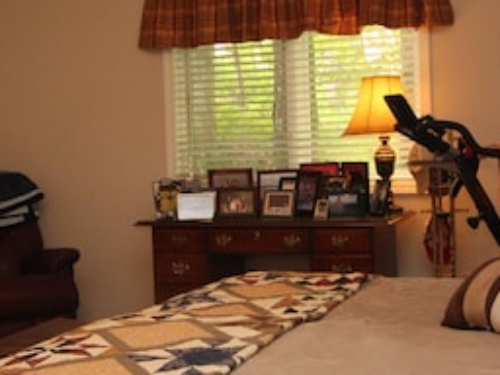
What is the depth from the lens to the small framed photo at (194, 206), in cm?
482.8
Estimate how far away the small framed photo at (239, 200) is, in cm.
489.1
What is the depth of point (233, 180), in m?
5.00
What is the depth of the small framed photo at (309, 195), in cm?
470.7
